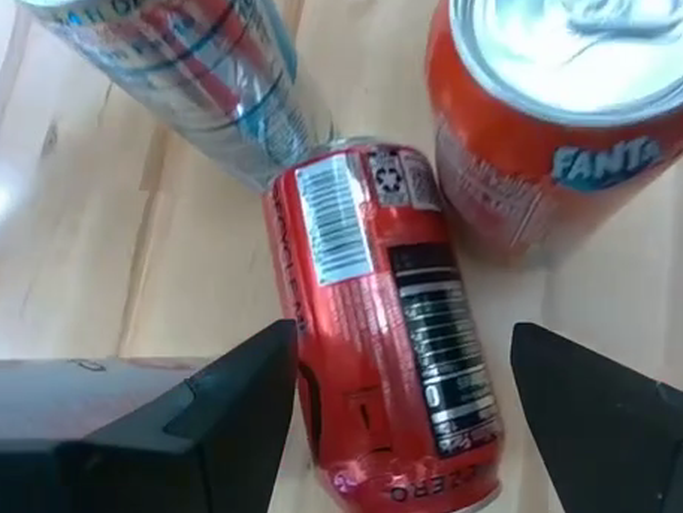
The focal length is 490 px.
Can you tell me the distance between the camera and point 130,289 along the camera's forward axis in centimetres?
23.7

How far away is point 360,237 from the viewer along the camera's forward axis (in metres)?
0.148

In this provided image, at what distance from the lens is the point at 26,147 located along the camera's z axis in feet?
0.877

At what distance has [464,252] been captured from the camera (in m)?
0.204

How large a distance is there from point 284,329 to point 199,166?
6.49 inches

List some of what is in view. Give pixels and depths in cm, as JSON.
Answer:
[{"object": "slim blue-and-silver can", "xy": [171, 59], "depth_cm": 12.1}, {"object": "upright orange Fanta can", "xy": [582, 105], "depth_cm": 8.5}, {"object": "fallen red can", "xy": [387, 320], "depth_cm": 14.2}]

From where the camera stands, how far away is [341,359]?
0.472ft

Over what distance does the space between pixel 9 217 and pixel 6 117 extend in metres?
0.059

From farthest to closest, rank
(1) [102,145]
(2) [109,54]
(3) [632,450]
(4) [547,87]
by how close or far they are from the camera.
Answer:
(1) [102,145]
(2) [109,54]
(4) [547,87]
(3) [632,450]

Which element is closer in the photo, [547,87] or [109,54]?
[547,87]

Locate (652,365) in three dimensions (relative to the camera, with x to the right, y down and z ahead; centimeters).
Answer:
(12.0, 4.2, 18.1)

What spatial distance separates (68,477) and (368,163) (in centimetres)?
13.0

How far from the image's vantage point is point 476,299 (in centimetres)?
20.0

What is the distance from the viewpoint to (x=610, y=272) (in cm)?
19.0

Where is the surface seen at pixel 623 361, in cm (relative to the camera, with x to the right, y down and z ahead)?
(11.0, 4.1, 18.3)

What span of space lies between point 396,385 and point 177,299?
13.2 cm

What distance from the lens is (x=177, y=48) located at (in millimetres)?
119

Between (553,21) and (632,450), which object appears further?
(553,21)
